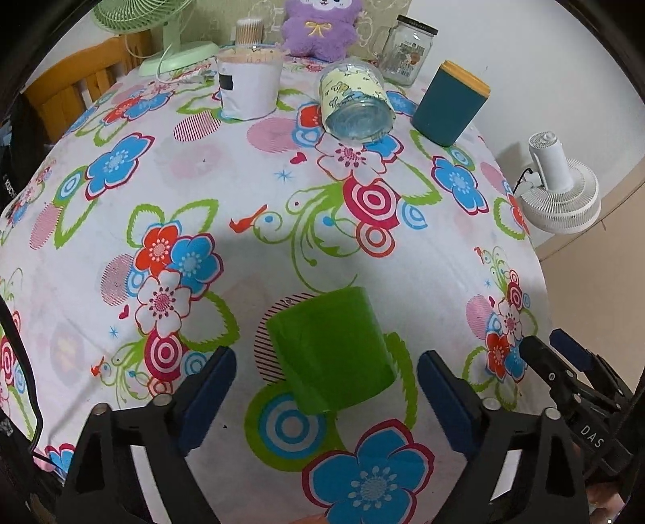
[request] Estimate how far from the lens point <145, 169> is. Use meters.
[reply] 0.162
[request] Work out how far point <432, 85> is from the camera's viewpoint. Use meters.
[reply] 0.203
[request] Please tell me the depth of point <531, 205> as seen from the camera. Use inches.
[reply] 18.5
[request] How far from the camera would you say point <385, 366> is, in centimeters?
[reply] 9.8
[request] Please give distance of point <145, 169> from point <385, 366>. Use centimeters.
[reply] 23.8
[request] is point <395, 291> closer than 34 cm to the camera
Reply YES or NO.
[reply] YES.
